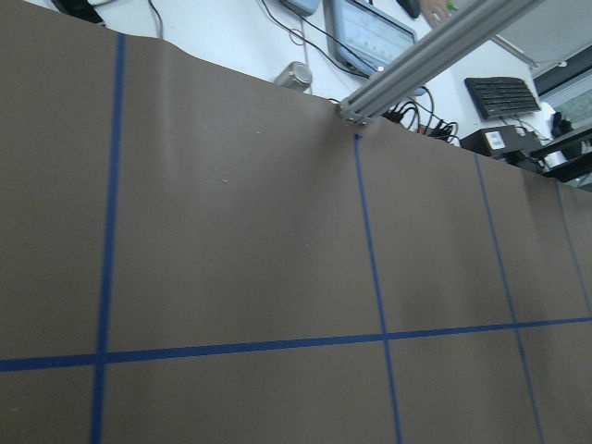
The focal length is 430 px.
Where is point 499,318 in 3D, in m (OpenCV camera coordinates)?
(0.365, 0.171, 0.771)

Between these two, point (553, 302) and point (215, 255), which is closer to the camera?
point (215, 255)

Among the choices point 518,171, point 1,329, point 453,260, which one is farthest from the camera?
point 518,171

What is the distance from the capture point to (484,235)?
824mm

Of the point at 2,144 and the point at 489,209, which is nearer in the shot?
the point at 2,144

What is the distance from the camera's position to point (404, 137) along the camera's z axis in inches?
30.50

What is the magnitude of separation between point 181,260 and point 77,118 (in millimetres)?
180

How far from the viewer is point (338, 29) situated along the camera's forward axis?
91.2 centimetres

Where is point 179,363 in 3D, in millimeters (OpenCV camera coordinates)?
(-117, 142, 434)

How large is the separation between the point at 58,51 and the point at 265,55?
0.43 meters

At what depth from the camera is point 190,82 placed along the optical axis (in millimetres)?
544

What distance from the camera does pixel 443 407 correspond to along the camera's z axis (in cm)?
63.6

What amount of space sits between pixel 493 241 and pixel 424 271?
22.5 cm

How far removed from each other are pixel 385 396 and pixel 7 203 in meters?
0.50

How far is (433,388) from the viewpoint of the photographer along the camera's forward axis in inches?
25.11

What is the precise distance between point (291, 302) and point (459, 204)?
42.6 cm

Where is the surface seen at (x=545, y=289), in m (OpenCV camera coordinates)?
(0.521, 0.136, 0.895)

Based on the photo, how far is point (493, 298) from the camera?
78.0cm

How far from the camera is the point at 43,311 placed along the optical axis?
14.54 inches

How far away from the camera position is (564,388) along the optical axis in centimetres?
82.9

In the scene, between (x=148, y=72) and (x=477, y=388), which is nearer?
(x=148, y=72)

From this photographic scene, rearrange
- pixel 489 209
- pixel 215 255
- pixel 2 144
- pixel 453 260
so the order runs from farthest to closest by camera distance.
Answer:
pixel 489 209, pixel 453 260, pixel 215 255, pixel 2 144

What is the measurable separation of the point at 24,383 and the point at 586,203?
1.32 meters
